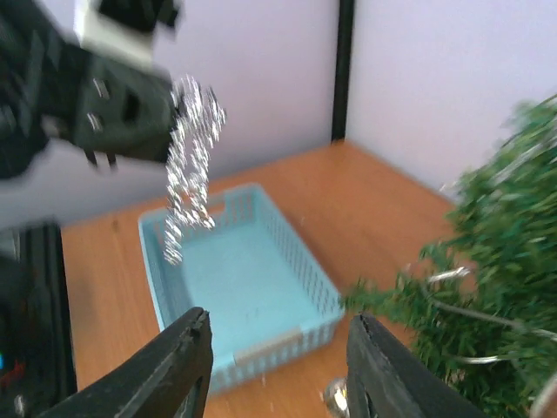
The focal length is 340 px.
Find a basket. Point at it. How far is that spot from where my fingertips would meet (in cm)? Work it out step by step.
Where the fingertips would meet: pixel (283, 323), depth: about 9.6 cm
Basket: pixel (248, 270), depth: about 55.8 cm
Forward = object depth - fingertip depth = 55.8 - 9.6 = 46.2 cm
Right of the fingertips: about -5.0 cm
Down from the fingertips: about 7.0 cm
Distance = sqrt(forward^2 + right^2 + down^2) = sqrt(46.2^2 + (-5.0)^2 + 7.0^2) = 47.0 cm
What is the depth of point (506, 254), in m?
0.180
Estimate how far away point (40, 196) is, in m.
0.668
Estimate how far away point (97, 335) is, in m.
0.474
